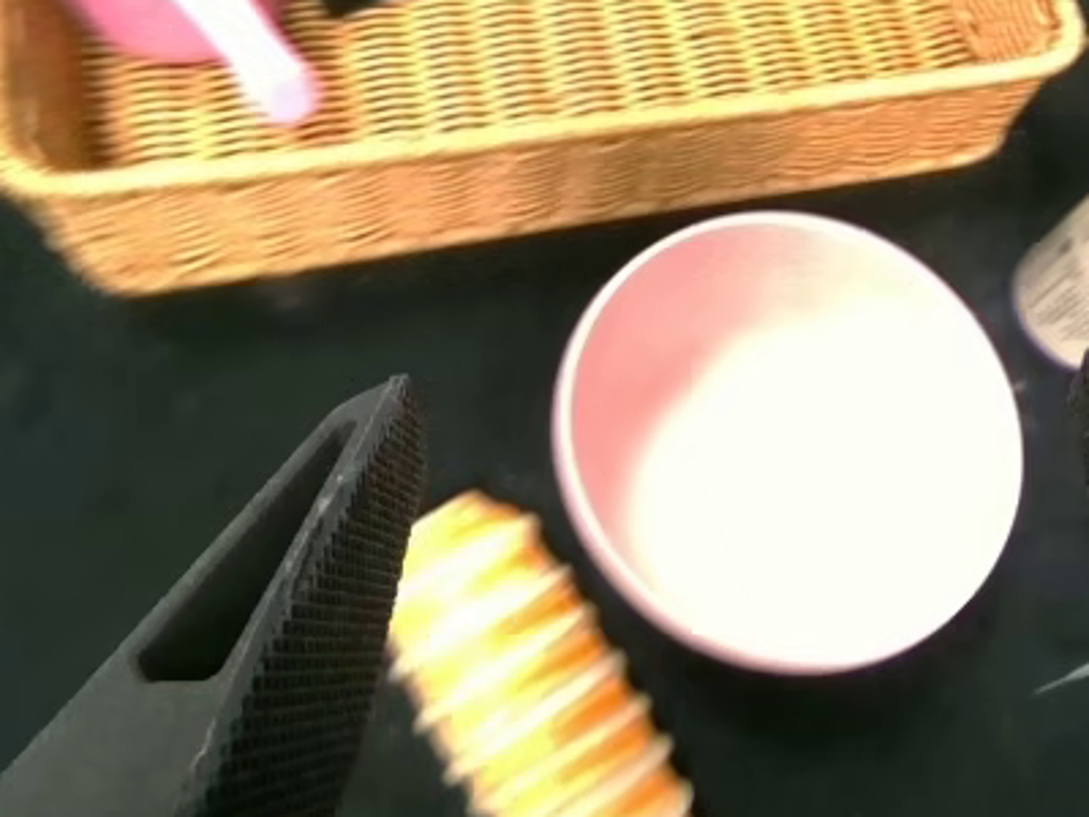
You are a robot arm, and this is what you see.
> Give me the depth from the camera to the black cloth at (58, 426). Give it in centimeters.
31.1 centimeters
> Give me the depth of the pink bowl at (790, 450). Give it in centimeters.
34.8 centimeters
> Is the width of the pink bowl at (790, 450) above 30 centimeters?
Nope
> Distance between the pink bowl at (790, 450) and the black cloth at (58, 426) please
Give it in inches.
10.6 inches
